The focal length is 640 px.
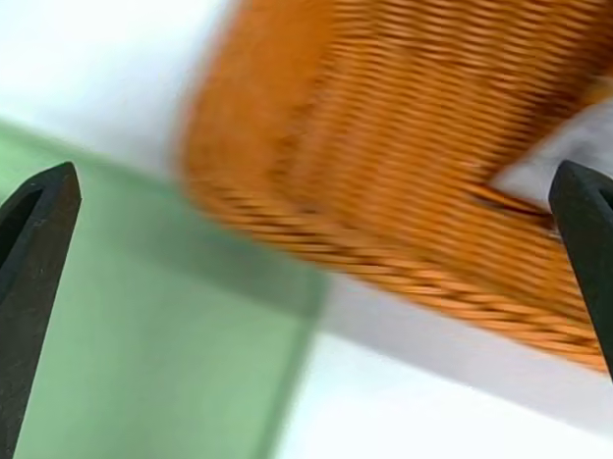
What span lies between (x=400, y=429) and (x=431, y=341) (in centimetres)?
4.8

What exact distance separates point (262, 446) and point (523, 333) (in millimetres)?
135

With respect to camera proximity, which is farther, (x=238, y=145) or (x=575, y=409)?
(x=575, y=409)

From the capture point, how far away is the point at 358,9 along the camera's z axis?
1.203ft

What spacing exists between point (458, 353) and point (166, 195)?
0.18m

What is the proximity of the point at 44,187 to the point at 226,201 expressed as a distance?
0.15 m

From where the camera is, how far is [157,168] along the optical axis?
353mm

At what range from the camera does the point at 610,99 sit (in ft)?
1.04

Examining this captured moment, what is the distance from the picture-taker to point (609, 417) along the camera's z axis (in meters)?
0.34

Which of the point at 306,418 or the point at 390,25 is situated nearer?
the point at 306,418

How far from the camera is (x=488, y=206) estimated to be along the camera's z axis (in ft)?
1.18

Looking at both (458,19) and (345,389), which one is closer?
(345,389)

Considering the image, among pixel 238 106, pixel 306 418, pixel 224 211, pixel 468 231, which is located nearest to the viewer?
pixel 224 211

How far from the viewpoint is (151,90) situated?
1.224 ft

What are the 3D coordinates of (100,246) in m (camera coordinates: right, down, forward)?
(-0.111, 0.009, 0.336)

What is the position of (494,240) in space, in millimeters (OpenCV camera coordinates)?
(100, 6, 353)

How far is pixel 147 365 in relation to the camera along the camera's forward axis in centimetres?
31.8

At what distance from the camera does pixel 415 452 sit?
0.32 m

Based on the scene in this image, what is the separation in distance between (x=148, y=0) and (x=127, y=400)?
9.63 inches

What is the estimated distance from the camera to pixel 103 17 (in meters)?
0.39

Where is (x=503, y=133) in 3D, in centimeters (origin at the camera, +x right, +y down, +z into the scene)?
(11.3, -5.6, 37.8)

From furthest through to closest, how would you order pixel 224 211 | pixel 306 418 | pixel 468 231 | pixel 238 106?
pixel 468 231
pixel 306 418
pixel 238 106
pixel 224 211

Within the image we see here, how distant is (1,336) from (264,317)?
250 mm
